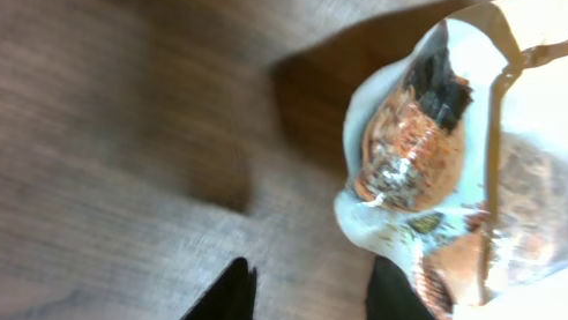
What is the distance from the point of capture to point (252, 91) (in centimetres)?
10.1

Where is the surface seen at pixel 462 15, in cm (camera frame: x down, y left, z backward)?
(-3.8, -4.8, -9.5)

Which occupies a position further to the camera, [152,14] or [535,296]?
[535,296]

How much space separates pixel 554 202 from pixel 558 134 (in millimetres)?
22

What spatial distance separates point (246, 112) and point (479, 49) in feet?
0.209

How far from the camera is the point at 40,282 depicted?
11.4 centimetres

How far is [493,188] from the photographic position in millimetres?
103

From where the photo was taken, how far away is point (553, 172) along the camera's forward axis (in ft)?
0.373

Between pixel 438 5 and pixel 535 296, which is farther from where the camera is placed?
pixel 535 296

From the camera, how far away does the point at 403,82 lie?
0.312ft

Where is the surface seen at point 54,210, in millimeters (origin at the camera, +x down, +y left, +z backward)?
(14, 63, -107)

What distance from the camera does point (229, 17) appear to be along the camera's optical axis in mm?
95

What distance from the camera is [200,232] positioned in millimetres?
115

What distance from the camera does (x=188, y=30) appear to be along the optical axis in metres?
0.095

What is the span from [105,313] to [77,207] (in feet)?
0.121

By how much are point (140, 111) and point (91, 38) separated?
2.1 cm

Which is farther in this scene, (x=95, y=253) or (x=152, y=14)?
(x=95, y=253)

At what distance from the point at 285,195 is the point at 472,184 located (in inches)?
2.08

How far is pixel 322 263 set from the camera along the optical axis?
124 millimetres

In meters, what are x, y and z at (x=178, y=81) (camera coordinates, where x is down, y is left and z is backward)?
(-0.021, 0.027, -0.099)

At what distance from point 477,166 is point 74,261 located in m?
0.117
